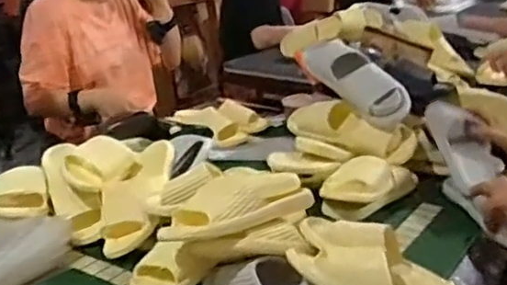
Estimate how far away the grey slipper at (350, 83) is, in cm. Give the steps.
Edge pixels: (312, 45), (403, 119)
Actual size across the view: about 27.4 cm
Size in pixels = sqrt((403 - 312)^2 + (119 - 45)^2) = 117 px
Focal length: about 620 px
Depth = focal length * actual size / size in pixels = 620 * 27.4 / 117 = 145.2 cm
